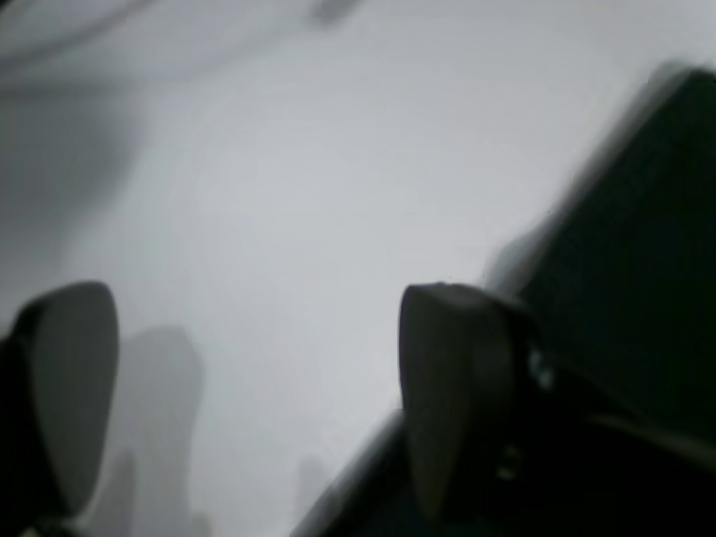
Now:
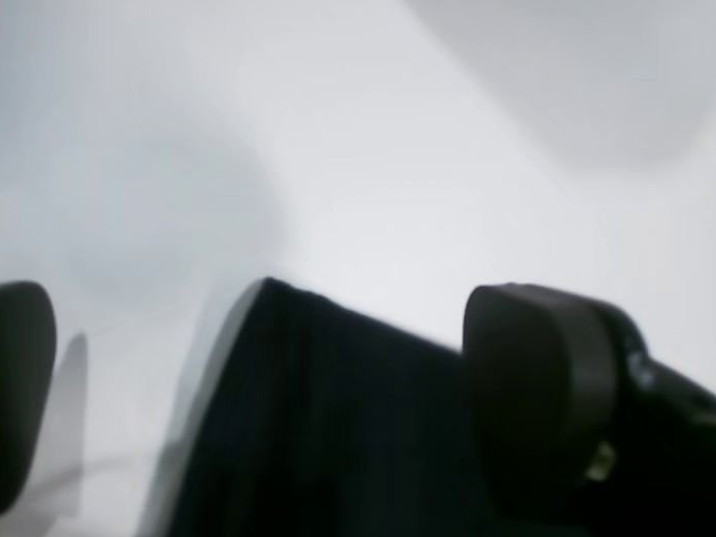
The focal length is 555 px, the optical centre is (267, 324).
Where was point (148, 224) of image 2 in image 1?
[631, 18]
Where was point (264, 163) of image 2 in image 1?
[703, 13]
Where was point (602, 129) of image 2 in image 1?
out of view
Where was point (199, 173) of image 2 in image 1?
[666, 4]
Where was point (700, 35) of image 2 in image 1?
out of view
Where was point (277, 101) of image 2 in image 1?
out of view
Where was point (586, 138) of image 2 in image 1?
out of view
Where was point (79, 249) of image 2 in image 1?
[590, 16]
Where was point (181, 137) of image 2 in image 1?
out of view
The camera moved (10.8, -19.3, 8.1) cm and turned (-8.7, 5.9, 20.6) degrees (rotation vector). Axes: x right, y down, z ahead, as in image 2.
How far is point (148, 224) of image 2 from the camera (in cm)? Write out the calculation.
Match in image 1: (631, 18)
Lens distortion: small
Corrected for the turn = (631, 18) rotated by (8.7, -5.9, -20.6) degrees = (441, -192)
Parallax in y = -192 - 224 = -416 px
Pixels from centre = -192 - 324 = -516 px
Depth = (focal length · move down - pixels from centre · move ahead) / parallax = (555 · (-19.3) - (-516) · 8.1) / (-416) = (-10711.5 - (-4179.6)) / (-416) = -6531.9 / (-416) = 15.7 cm
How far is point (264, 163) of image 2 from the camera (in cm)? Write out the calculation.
Match in image 1: (703, 13)
Lens distortion: too large to triangulate
Estimated depth ≈ 15.8 cm
